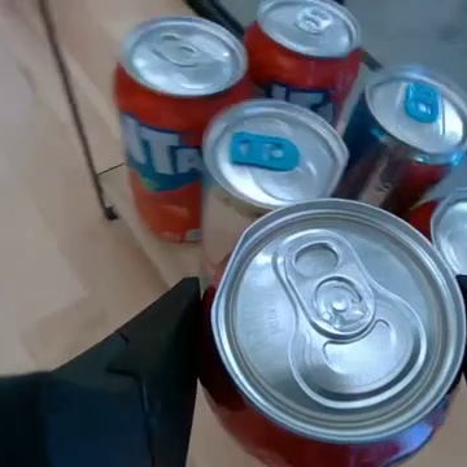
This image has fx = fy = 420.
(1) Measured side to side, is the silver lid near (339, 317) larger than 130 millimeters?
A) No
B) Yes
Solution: A) No
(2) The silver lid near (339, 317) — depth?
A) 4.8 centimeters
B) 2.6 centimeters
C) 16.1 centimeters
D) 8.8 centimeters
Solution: D) 8.8 centimeters
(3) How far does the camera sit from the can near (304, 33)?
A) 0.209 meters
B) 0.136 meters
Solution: A) 0.209 meters
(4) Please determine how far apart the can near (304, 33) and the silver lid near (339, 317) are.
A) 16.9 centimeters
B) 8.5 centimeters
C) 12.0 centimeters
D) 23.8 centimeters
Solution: A) 16.9 centimeters
